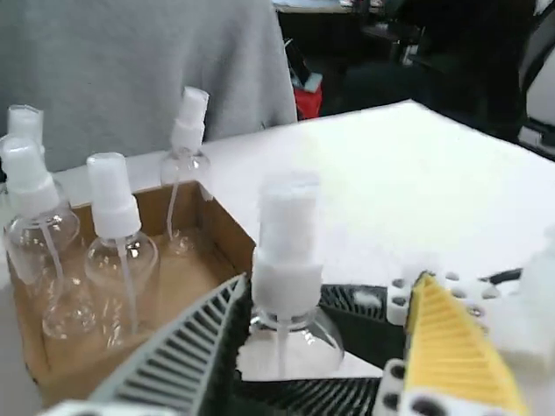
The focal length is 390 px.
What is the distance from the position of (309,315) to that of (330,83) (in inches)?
97.22

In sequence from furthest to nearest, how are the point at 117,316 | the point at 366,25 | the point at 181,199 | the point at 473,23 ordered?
1. the point at 366,25
2. the point at 473,23
3. the point at 181,199
4. the point at 117,316

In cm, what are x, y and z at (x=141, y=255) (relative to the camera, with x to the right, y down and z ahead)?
(-7.9, 2.8, 23.0)

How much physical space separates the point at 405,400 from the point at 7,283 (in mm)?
352

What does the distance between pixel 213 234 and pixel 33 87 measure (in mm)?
233

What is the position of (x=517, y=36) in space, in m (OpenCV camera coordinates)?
(0.939, -0.672, 1.549)

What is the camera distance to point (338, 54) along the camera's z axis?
7.730 ft

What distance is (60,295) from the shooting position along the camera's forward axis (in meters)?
0.271

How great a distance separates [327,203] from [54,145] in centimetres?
31.5

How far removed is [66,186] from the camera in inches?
17.38

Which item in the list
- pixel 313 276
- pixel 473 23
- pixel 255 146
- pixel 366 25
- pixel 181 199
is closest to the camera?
pixel 313 276

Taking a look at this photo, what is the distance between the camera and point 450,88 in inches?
67.86

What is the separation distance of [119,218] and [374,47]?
2216 millimetres

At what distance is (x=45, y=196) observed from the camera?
22.7 cm

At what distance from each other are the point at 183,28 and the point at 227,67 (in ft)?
0.303

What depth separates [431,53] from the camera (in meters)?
1.754

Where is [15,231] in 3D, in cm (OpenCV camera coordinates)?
(-15.2, 1.4, 23.0)

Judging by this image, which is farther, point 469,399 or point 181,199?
point 181,199

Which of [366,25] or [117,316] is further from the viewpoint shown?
[366,25]

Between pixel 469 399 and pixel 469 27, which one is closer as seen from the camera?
pixel 469 399

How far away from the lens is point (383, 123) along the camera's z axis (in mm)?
698

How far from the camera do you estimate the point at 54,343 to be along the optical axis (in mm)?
278

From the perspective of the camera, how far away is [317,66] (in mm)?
2409
